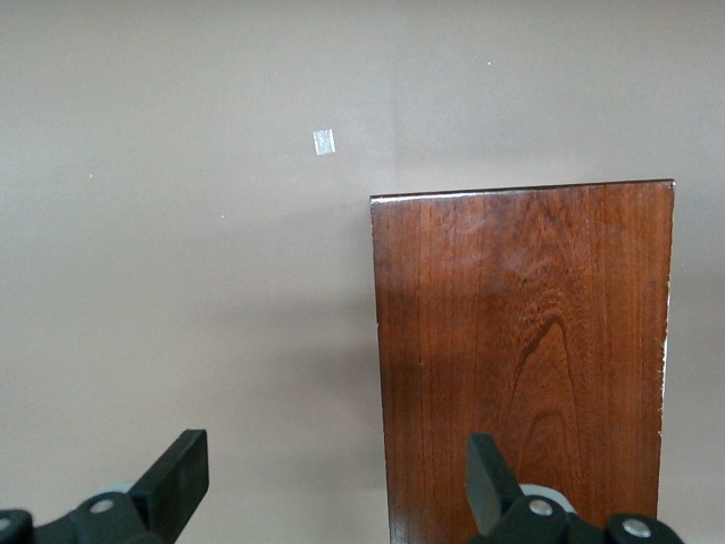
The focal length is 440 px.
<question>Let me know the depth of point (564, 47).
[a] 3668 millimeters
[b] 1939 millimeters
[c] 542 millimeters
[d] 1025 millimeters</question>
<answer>[c]</answer>
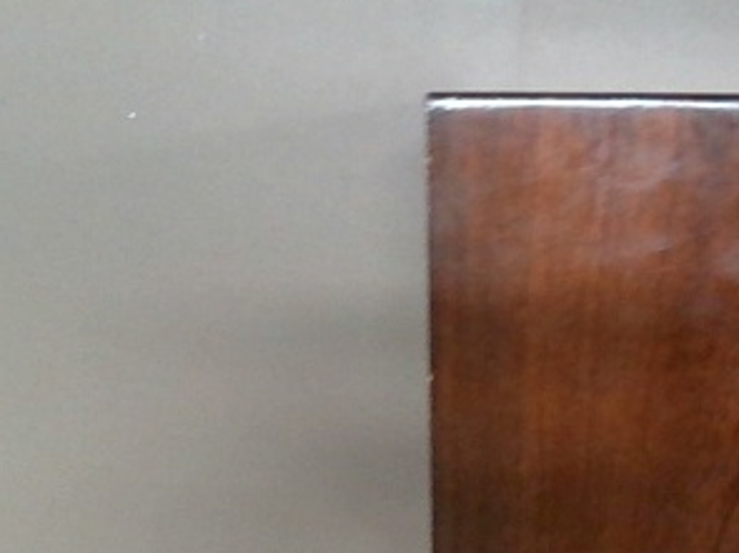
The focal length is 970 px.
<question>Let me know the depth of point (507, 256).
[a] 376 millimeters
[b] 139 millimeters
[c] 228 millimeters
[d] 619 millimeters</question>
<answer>[a]</answer>
